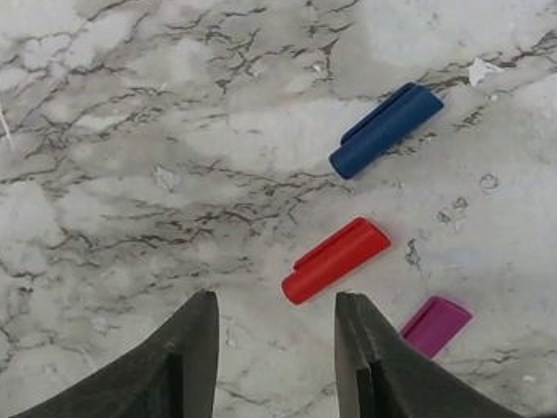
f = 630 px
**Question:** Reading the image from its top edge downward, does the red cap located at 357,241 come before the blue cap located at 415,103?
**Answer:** No

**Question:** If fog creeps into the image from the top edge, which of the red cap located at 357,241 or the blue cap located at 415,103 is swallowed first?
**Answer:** The blue cap

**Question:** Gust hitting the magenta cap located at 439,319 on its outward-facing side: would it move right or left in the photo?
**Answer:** Left

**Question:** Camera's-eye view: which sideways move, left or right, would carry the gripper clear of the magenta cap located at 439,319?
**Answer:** Left

